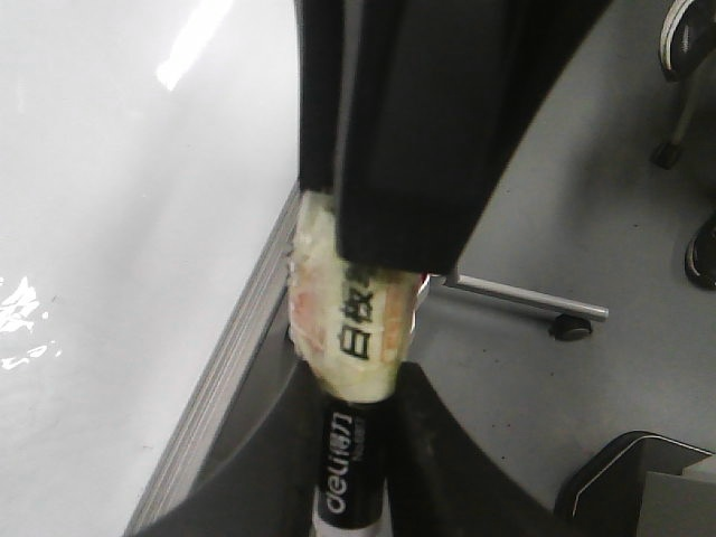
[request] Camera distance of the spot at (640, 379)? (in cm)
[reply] 106.1 centimeters
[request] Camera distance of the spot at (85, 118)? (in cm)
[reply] 22.4 centimeters
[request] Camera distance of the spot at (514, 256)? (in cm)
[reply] 120.8 centimeters
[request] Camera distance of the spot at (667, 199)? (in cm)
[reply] 123.7 centimeters
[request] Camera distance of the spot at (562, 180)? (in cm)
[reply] 128.4 centimeters
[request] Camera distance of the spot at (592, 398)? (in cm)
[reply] 105.4 centimeters
